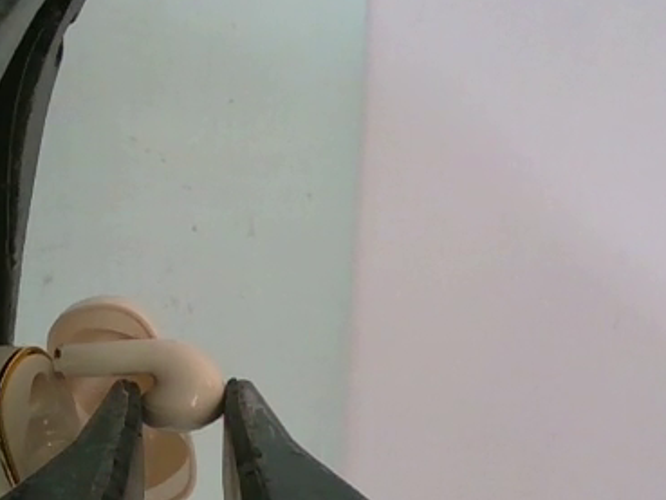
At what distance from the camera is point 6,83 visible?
10.6 centimetres

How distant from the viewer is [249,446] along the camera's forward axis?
102 millimetres

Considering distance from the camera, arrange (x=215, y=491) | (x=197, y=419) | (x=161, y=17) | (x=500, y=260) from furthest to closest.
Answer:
(x=500, y=260) > (x=215, y=491) > (x=161, y=17) > (x=197, y=419)

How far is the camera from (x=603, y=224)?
0.661 m

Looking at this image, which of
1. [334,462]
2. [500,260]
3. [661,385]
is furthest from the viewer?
[334,462]

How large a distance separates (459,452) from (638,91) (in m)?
0.330

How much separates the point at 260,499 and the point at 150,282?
415 mm

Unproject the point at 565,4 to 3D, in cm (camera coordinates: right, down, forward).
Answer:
(17.7, -19.1, 66.5)

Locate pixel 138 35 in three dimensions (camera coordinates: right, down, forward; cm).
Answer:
(-11.7, -12.9, 46.0)

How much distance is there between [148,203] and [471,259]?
1.068 ft

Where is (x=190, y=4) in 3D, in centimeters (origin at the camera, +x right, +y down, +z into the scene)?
(-9.3, -15.8, 50.3)

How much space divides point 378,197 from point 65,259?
0.373 metres

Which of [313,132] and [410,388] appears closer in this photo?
[313,132]

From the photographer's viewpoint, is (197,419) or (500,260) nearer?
(197,419)

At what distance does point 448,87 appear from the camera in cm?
70.7

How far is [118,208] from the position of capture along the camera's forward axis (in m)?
0.454

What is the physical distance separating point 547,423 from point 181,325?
339 millimetres

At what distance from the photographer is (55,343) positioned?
0.450 feet

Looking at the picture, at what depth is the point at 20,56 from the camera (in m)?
0.104

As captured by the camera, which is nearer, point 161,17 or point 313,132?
point 161,17

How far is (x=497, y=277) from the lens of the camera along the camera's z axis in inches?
27.45

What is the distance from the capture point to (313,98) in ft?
2.144

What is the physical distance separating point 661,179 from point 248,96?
12.55 inches
